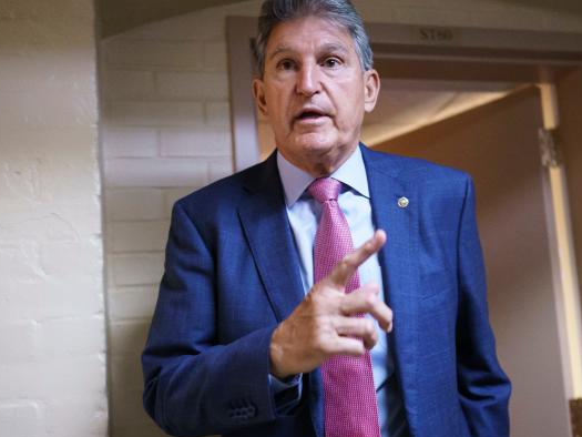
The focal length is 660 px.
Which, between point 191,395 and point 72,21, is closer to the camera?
point 191,395

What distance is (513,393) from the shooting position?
2.45 m

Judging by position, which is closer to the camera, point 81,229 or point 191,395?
point 191,395

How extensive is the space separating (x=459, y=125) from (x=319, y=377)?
183cm

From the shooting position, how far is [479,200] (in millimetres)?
2660

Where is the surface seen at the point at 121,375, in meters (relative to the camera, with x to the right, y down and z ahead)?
(-0.46, 0.43, 1.80)

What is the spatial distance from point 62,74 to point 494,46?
136 cm

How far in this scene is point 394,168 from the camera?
155cm

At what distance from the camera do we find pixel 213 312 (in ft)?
4.56

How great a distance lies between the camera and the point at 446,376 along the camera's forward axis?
138 cm

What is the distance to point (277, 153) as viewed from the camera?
153 cm

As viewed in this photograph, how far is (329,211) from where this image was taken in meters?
1.37

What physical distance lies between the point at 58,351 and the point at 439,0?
161 cm

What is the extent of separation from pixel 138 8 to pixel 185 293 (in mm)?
956

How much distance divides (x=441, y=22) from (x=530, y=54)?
34cm

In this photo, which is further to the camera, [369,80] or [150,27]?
[150,27]

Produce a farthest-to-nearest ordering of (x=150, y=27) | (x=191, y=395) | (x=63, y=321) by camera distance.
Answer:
(x=150, y=27)
(x=63, y=321)
(x=191, y=395)

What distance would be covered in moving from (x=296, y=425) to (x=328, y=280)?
381mm

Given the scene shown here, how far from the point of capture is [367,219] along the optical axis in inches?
57.8

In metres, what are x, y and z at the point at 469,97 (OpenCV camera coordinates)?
(0.87, -0.59, 3.23)

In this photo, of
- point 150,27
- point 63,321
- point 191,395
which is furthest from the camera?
point 150,27

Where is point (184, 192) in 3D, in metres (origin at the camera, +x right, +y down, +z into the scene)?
(-0.31, -0.07, 1.94)

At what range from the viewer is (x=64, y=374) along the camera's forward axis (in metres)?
1.54
